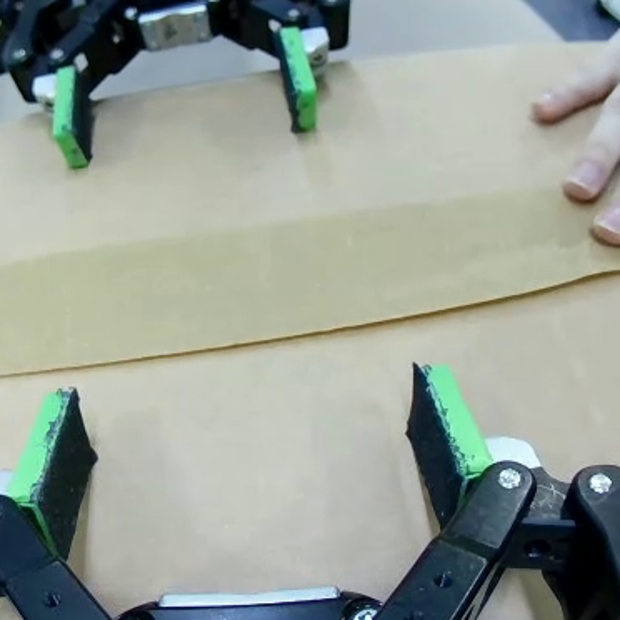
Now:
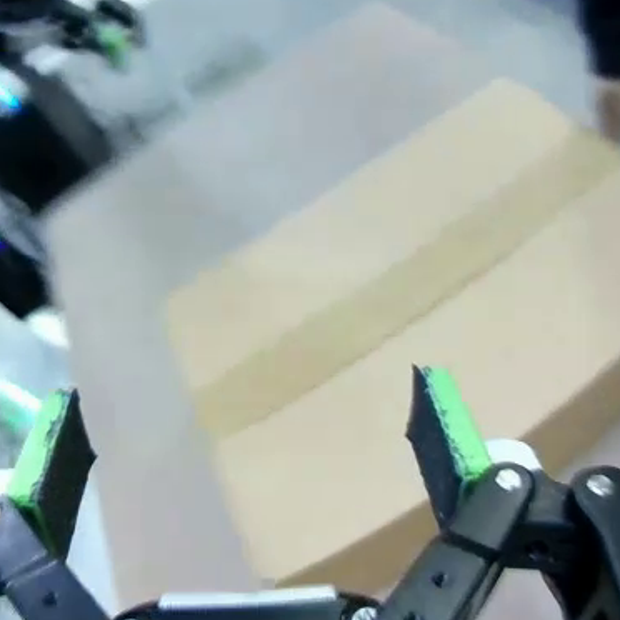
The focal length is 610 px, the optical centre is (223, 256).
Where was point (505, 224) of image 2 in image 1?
[584, 235]
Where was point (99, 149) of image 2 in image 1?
hidden
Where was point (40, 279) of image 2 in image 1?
out of view
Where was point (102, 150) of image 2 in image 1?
hidden
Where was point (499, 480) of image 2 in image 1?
on the gripper
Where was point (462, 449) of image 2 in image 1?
on the gripper
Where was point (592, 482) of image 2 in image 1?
on the gripper
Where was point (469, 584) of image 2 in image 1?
on the gripper
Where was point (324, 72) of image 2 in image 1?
out of view
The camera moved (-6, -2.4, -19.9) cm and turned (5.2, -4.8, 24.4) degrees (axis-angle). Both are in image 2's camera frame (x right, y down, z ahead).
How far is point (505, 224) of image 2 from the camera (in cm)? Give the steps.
In image 1: (584, 235)
Lens distortion: too large to triangulate
Estimated depth ≈ 37.4 cm
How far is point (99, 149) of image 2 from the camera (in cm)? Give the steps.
In image 1: hidden, so can't triangulate
Estimated depth ≈ 212.6 cm
